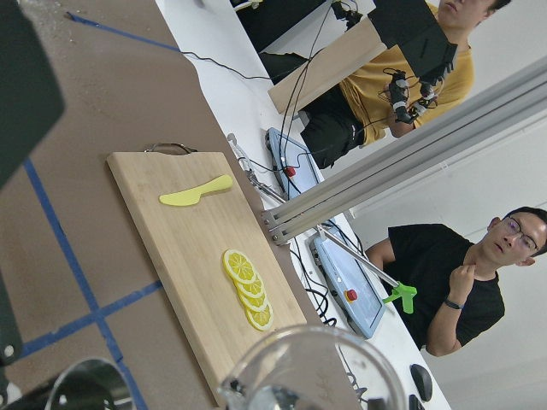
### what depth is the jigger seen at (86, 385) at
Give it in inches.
6.1in

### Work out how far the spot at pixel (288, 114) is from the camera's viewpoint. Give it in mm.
1384mm

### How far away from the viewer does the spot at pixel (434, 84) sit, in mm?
1182mm

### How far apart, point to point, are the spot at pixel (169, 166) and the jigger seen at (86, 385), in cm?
43.0cm

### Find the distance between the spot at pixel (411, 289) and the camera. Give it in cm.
123.6cm

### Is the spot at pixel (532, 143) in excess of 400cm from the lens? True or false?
False

